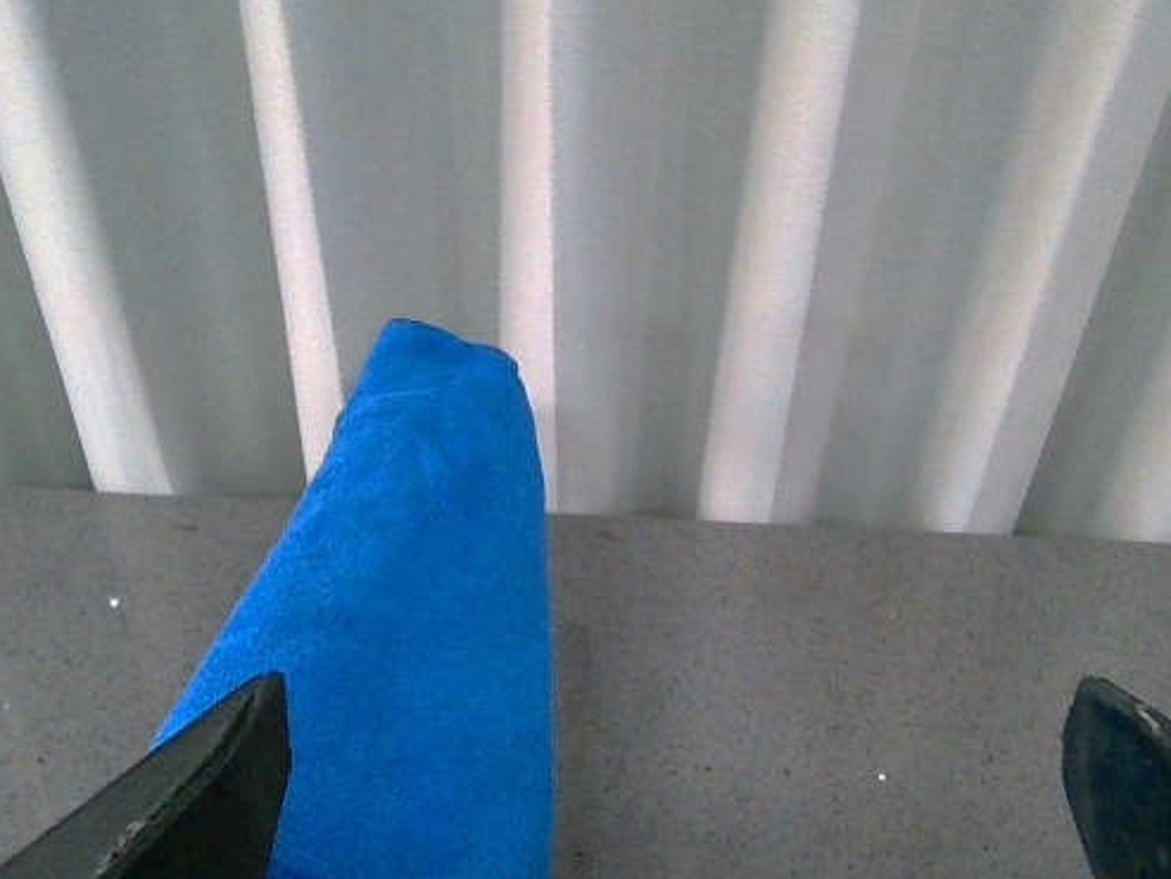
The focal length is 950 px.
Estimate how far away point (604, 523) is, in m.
0.676
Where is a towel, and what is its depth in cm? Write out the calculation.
Pixel: (404, 644)
Edges: (193, 672), (552, 672)
Size in the image = 552 − 193 = 359 px
Actual size ≈ 12.9 cm
Distance from the camera = focal length × actual size / size in the image = 950 × 12.9 / 359 = 34.1 cm
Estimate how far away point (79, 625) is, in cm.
55.4
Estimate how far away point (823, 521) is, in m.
0.711
